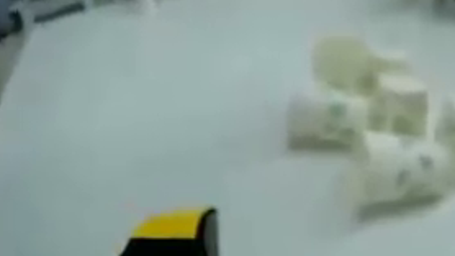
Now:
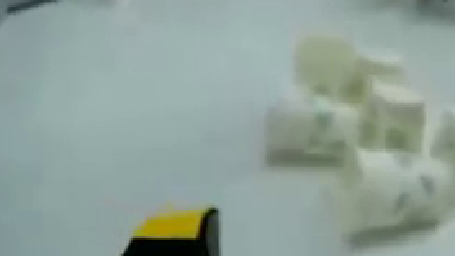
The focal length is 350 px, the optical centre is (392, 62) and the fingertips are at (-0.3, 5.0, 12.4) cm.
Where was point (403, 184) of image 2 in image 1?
[403, 163]
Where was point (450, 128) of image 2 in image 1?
[450, 114]
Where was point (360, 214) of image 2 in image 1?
[367, 192]
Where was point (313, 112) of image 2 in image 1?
[328, 104]
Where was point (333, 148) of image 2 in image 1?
[344, 134]
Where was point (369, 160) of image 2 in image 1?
[374, 142]
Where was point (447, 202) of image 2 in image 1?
[445, 182]
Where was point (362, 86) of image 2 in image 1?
[373, 80]
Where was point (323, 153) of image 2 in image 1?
[336, 138]
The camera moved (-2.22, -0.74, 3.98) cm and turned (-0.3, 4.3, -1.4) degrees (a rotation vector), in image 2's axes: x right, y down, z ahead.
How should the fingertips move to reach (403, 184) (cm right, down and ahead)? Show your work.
In image 1: (403, 163)
Lens distortion: small
With the camera's turn undone = (403, 163) rotated by (0.3, -4.3, 1.4) degrees = (374, 161)
Parallax in x = 374 - 403 = -29 px
Pixels from centre = 374 - 392 = -18 px
Depth = (focal length * move right - pixels from centre * move ahead) / parallax = (350 * (-2.22) - (-18) * 3.98) / (-29) = (-777 - (-71.64)) / (-29) = -705.36 / (-29) = 24.3 cm
Right of the camera ≈ 0.8 cm
Down from the camera ≈ 8.8 cm
From the fingertips = (right, down, depth) - fingertips = (0.8, 8.8, 24.3) - (-0.3, 5.0, 12.4) = (1.1, 3.8, 11.9) cm
Would closing now pinch that exact spot? no
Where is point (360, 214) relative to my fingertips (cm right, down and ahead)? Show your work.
In image 1: (367, 192)
Lens distortion: too large to triangulate
Estimated depth ≈ 24.0 cm
Right of the camera ≈ -2.3 cm
Down from the camera ≈ 11.2 cm
From the fingertips = (right, down, depth) - fingertips = (-2.3, 11.2, 24.0) - (-0.3, 5.0, 12.4) = (-2.0, 6.2, 11.6) cm
Would closing now pinch that exact spot? no
